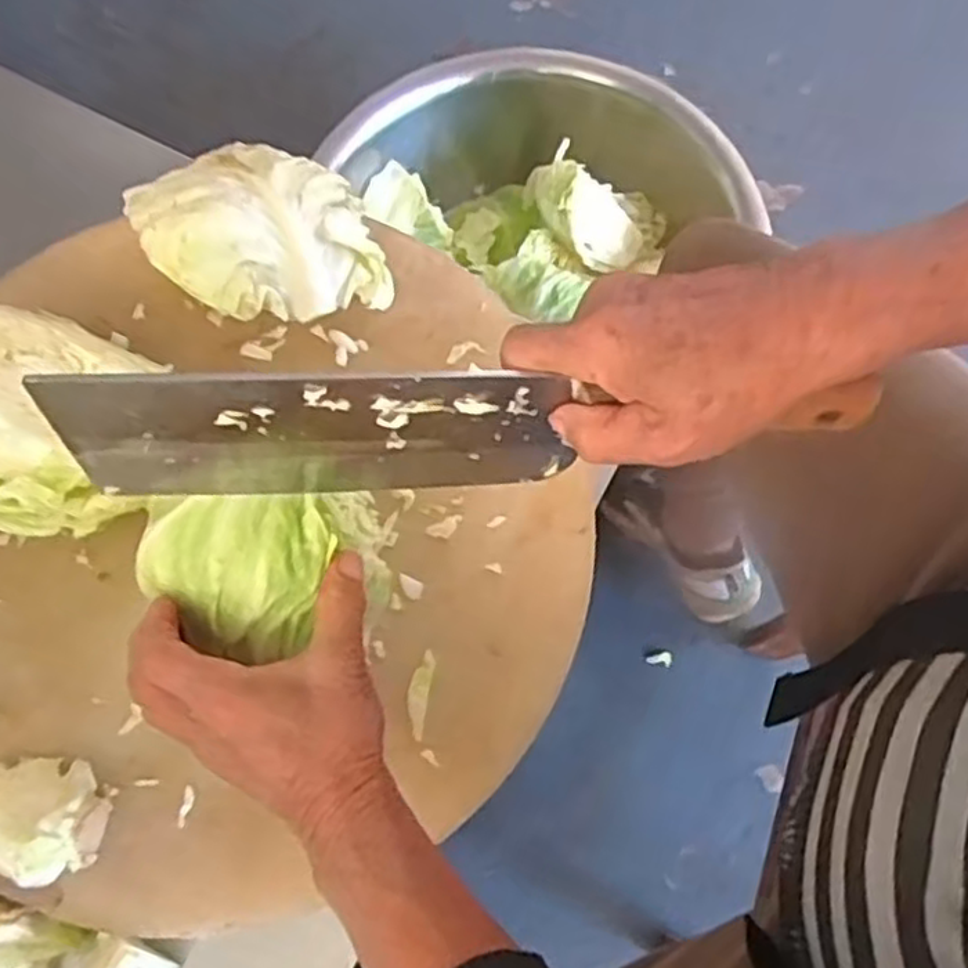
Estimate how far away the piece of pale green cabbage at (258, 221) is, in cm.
51.6
